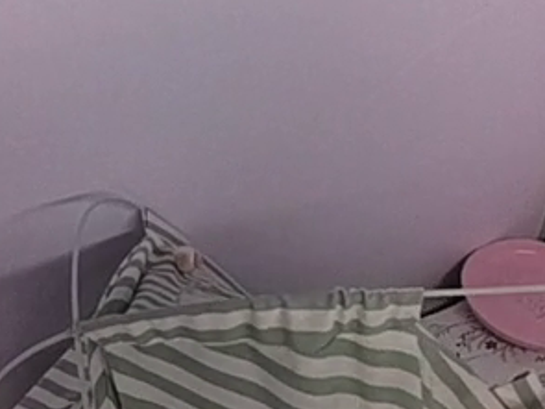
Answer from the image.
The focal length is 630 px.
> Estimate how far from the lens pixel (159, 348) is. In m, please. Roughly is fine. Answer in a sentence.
Measured from the camera, pixel (159, 348) is 0.30 m away.
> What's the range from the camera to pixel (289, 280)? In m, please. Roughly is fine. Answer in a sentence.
The camera sees pixel (289, 280) at a depth of 0.64 m.
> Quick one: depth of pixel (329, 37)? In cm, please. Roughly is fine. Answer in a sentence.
From where the picture was taken, pixel (329, 37) is about 51 cm away.
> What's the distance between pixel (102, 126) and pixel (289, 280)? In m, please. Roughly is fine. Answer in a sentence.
A string stretched from pixel (102, 126) to pixel (289, 280) would measure 0.27 m.
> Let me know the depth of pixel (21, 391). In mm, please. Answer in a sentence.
The distance from the camera to pixel (21, 391) is 542 mm.
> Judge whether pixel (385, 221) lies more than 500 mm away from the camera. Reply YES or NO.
YES
